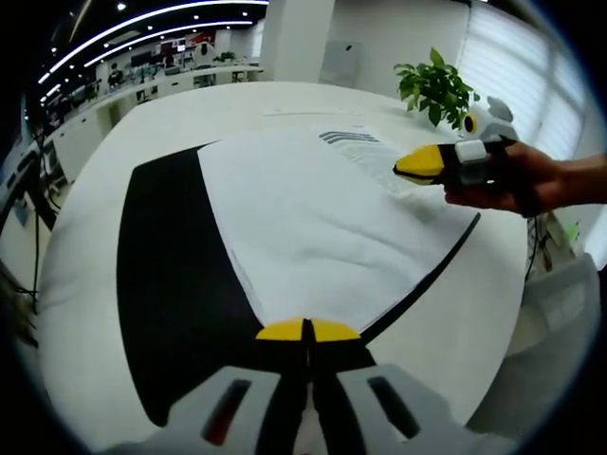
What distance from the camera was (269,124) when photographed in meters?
0.34

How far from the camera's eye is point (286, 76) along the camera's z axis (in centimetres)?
216.4

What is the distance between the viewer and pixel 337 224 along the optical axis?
18.3 centimetres

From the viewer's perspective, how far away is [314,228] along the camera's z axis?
0.18 meters

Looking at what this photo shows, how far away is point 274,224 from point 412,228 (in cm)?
14.1

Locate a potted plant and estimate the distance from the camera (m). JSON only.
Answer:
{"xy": [435, 87], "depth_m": 0.533}

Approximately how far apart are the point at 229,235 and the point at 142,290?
91 millimetres

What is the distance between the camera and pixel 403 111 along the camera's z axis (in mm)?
805

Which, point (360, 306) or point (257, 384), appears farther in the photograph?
point (360, 306)

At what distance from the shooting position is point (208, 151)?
25.0cm

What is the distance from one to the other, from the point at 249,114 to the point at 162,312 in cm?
41.7

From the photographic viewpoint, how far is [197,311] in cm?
11.5

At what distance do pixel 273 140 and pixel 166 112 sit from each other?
0.42 m

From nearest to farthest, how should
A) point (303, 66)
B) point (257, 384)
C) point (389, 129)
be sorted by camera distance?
point (257, 384)
point (389, 129)
point (303, 66)

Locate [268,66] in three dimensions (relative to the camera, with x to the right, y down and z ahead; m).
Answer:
(-0.509, -2.212, 2.062)

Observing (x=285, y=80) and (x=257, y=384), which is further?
(x=285, y=80)

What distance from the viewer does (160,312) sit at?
10.7cm

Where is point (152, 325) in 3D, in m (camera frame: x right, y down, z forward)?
(-0.110, 0.070, 0.098)
